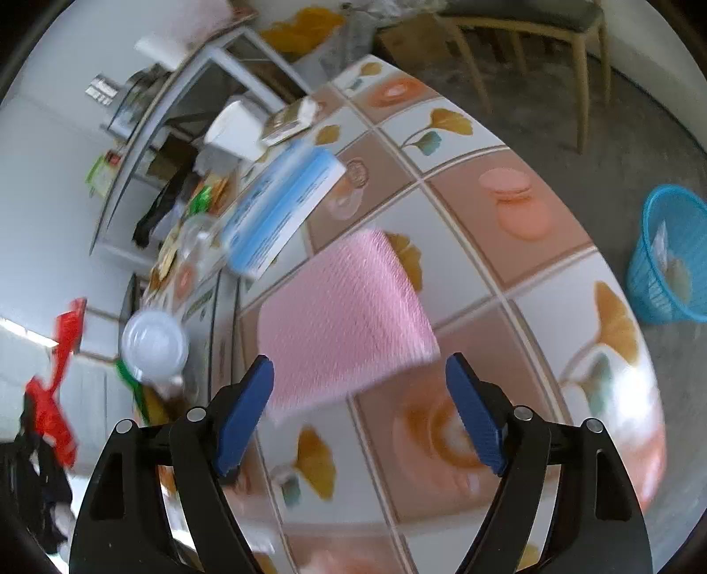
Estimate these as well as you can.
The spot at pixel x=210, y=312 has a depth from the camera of 218 mm.
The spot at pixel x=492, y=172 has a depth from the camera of 151 mm.
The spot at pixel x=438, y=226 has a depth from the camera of 155 mm.
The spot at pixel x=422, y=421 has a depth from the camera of 123 mm.
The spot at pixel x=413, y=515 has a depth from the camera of 104 mm.
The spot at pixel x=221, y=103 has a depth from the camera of 1273 mm.
